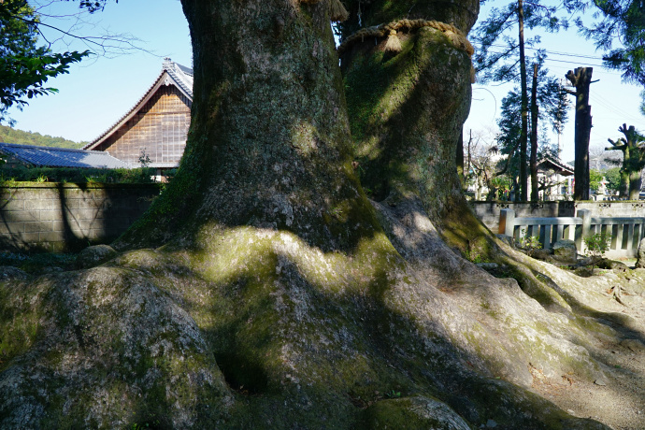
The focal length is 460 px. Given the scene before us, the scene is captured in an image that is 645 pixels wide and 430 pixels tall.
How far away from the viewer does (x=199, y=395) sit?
8.46 ft

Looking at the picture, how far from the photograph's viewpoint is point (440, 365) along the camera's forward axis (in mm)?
3775

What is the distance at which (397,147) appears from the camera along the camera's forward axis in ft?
20.8

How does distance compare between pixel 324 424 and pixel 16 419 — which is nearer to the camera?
pixel 16 419

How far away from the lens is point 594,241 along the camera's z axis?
9992 millimetres

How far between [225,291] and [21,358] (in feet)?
4.63

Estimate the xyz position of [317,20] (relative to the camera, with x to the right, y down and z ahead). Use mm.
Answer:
(-51, -1916, 4527)

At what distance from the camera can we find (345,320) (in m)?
3.60

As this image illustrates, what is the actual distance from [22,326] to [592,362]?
482cm

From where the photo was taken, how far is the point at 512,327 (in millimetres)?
4578

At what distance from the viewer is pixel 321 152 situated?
4301 mm

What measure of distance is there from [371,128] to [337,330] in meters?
3.77

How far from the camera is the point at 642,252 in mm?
9008

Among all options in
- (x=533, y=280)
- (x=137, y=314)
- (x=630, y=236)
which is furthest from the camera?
(x=630, y=236)

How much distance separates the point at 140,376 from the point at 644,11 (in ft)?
57.4

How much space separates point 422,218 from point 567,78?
17.5 m

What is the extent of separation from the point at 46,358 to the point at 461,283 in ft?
13.2

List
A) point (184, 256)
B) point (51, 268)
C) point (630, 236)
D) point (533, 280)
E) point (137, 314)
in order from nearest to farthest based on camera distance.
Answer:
point (137, 314) → point (184, 256) → point (51, 268) → point (533, 280) → point (630, 236)

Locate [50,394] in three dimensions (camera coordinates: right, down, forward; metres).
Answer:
(-1.38, 0.91, 2.33)

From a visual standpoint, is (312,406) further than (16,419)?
Yes

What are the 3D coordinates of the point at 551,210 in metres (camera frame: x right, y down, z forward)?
(7.20, -0.13, 14.45)

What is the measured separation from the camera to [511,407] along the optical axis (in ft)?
11.3

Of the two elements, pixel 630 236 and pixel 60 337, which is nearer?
pixel 60 337
